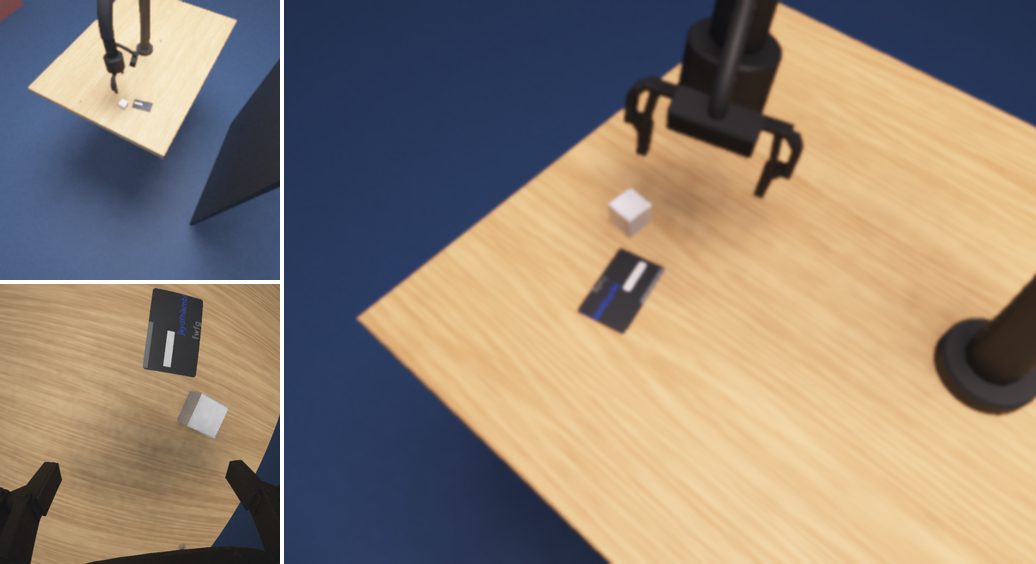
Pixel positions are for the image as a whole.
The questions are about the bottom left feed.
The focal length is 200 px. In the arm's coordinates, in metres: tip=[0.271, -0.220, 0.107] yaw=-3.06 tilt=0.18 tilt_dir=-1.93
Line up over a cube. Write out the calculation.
Cube: at (202, 413)
Spot straight below the gripper: (134, 437)
Error right in the picture: about 0.057 m
Error up in the picture: about 0.028 m
Picture right, in the arm's axes = (cos(yaw), sin(yaw)) = (cos(-3.06), sin(-3.06)) = (-0.997, -0.082)
Picture up, in the arm's axes = (-sin(yaw), cos(yaw)) = (0.082, -0.997)
Move = error right * picture right + error up * picture up = 0.057 * (-0.997, -0.082) + 0.028 * (0.082, -0.997) = (-0.055, -0.033) m
New position = tip + move = (0.271, -0.220) + (-0.055, -0.033) = (0.216, -0.253) m
Distance to move = sqrt((-0.055)^2 + (-0.033)^2) = 0.064 m
Already lined up (within 0.02 m)? 0.064 >= 0.02, so no
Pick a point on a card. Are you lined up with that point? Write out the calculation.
Card: at (173, 333)
Spot straight below the gripper: (134, 437)
Error right in the picture: about 0.038 m
Error up in the picture: about 0.103 m
Picture right, in the arm's axes = (cos(yaw), sin(yaw)) = (cos(-3.06), sin(-3.06)) = (-0.997, -0.082)
Picture up, in the arm's axes = (-sin(yaw), cos(yaw)) = (0.082, -0.997)
Move = error right * picture right + error up * picture up = 0.038 * (-0.997, -0.082) + 0.103 * (0.082, -0.997) = (-0.029, -0.106) m
New position = tip + move = (0.271, -0.220) + (-0.029, -0.106) = (0.242, -0.326) m
Distance to move = sqrt((-0.029)^2 + (-0.106)^2) = 0.110 m
Lined up (within 0.02 m)? 0.110 >= 0.02, so no
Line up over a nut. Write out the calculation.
Nut: at (182, 546)
Spot straight below the gripper: (134, 437)
Error right in the picture: about 0.068 m
Error up in the picture: about -0.161 m
Picture right, in the arm's axes = (cos(yaw), sin(yaw)) = (cos(-3.06), sin(-3.06)) = (-0.997, -0.082)
Picture up, in the arm's axes = (-sin(yaw), cos(yaw)) = (0.082, -0.997)
Move = error right * picture right + error up * picture up = 0.068 * (-0.997, -0.082) + (-0.161) * (0.082, -0.997) = (-0.081, 0.155) m
New position = tip + move = (0.271, -0.220) + (-0.081, 0.155) = (0.190, -0.065) m
Distance to move = sqrt((-0.081)^2 + 0.155^2) = 0.175 m
Already lined up (within 0.02 m)? 0.175 >= 0.02, so no
